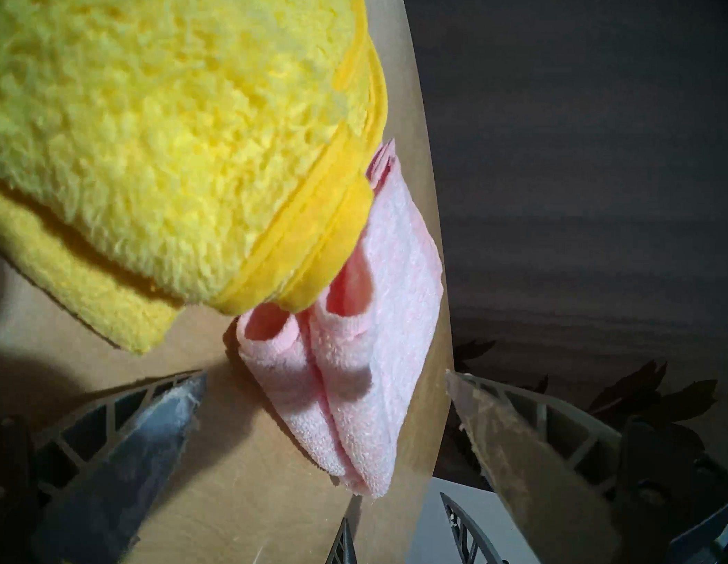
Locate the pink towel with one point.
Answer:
(353, 375)

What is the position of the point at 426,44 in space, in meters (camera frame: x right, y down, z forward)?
(0.154, -0.560, 0.749)

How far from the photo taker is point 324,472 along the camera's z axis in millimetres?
207

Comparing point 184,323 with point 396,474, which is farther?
point 396,474

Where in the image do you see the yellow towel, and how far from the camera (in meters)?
(137, 112), 0.042 meters

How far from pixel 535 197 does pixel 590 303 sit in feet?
1.36

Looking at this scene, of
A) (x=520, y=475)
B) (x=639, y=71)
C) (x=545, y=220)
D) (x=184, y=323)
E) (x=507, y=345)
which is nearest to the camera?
(x=520, y=475)

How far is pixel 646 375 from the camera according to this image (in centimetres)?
100.4

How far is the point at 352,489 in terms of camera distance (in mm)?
216

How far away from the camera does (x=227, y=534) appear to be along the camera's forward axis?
13.0 centimetres

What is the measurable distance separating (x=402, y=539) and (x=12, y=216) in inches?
21.53

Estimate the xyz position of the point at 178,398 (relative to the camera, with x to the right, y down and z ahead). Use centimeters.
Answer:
(-5.1, 3.2, 8.6)

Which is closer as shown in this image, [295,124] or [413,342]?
[295,124]

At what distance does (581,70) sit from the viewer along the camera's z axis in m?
0.67

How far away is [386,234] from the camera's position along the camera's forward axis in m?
0.20

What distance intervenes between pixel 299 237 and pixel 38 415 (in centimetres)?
8.4

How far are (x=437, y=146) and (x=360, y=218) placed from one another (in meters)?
0.92

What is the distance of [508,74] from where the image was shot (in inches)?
28.88

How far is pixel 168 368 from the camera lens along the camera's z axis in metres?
0.10
